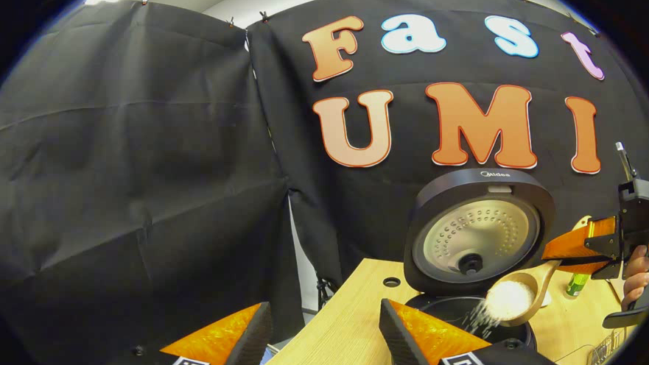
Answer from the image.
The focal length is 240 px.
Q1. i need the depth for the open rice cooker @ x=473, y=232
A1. About 28.0 centimetres from the camera.

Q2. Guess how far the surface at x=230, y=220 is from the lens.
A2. Estimated at 74.0 centimetres.

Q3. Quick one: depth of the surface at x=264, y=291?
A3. 89.0 centimetres.

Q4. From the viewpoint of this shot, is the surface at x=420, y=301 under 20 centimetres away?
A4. no

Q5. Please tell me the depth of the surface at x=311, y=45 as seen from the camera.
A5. 87.5 centimetres from the camera.

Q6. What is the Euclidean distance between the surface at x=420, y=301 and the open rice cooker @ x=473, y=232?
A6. Straight line: 17.3 centimetres.

